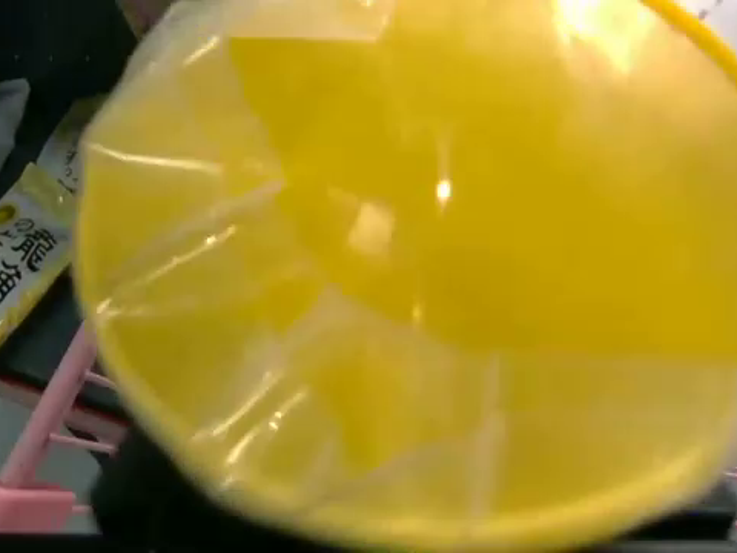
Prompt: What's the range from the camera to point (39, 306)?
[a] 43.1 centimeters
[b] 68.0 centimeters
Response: a

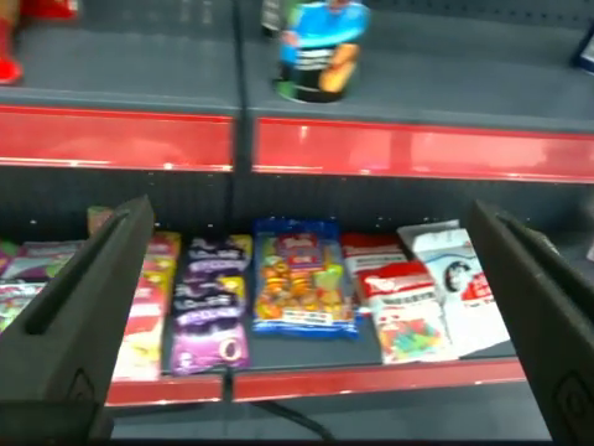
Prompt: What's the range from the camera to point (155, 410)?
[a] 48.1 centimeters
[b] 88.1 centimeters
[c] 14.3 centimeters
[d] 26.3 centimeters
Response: b

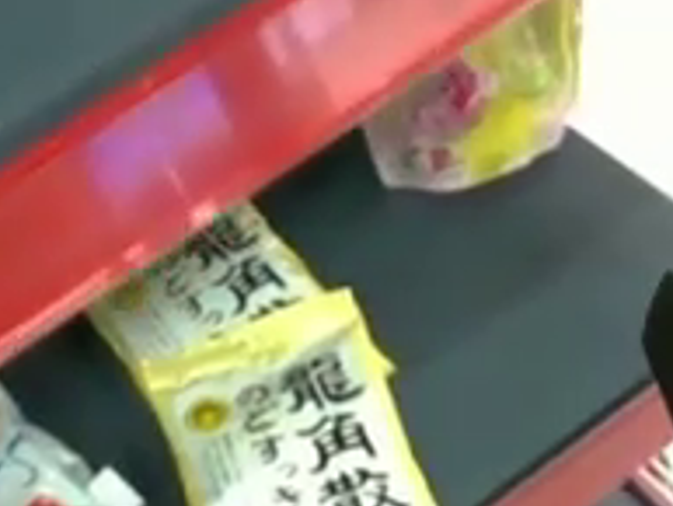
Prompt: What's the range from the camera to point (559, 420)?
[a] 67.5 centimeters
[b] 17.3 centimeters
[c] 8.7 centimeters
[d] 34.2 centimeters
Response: a

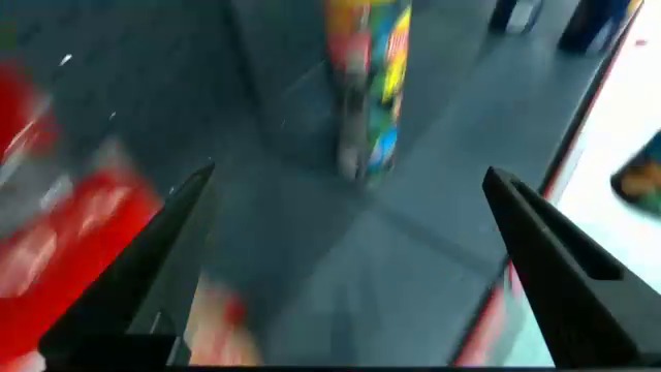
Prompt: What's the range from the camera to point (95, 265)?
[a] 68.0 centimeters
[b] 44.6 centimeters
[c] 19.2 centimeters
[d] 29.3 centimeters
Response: c

